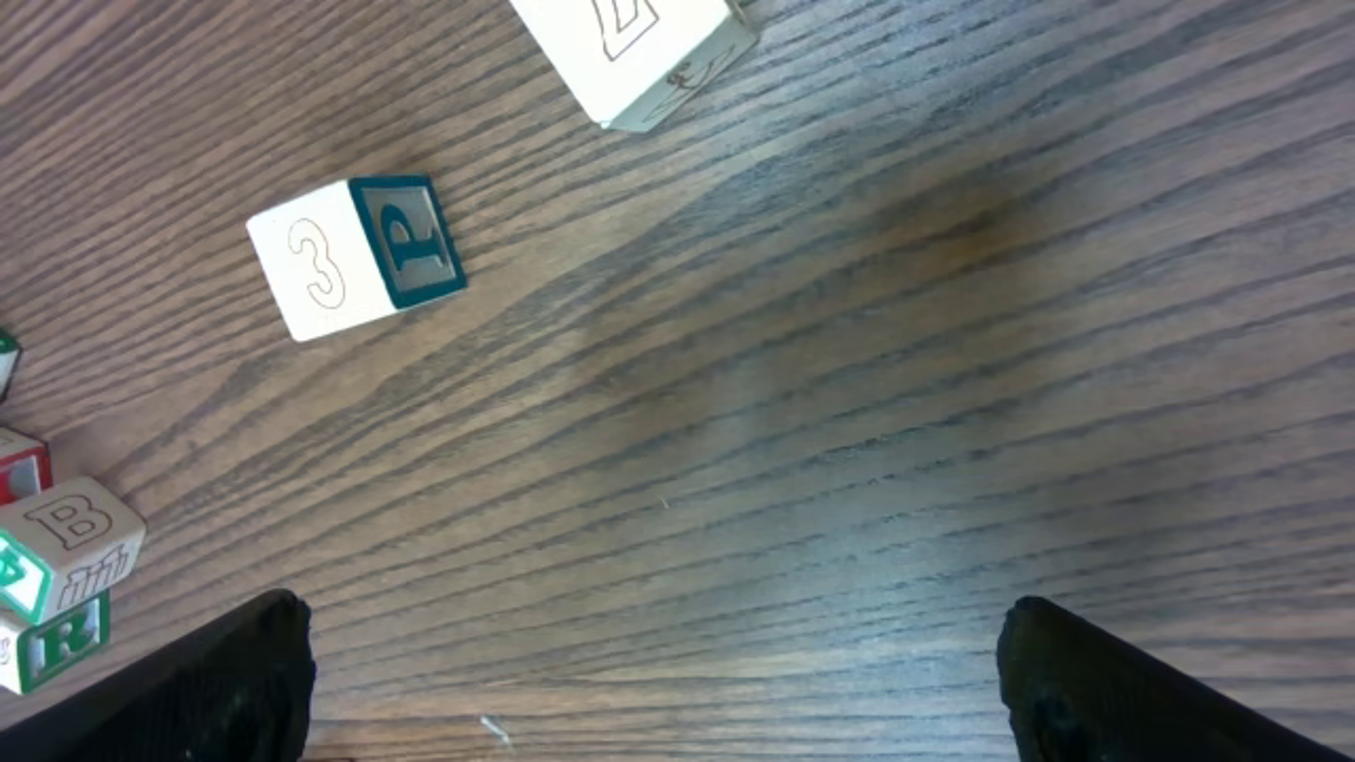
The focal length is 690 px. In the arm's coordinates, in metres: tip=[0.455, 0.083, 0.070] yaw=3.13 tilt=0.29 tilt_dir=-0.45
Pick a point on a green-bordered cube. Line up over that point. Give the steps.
Green-bordered cube: pixel (45, 648)
Where the gripper would land: (752, 435)
Offset right in the picture ≈ -0.242 m
Offset up in the picture ≈ -0.102 m
Picture right, in the arm's axes = (cos(yaw), sin(yaw)) = (cos(3.13), sin(3.13)) = (-1.000, 0.012)
Picture up, in the arm's axes = (-sin(yaw), cos(yaw)) = (-0.012, -1.000)
Move = offset right × picture right + offset up × picture up = -0.242 × (-1.000, 0.012) + (-0.102) × (-0.012, -1.000) = (0.243, 0.099) m
New position = tip + move = (0.455, 0.083) + (0.243, 0.099) = (0.698, 0.182) m
Length of the move = √(0.243² + 0.099²) = 0.262 m
Lined up already (within 0.02 m)? 0.262 ≥ 0.02, so no
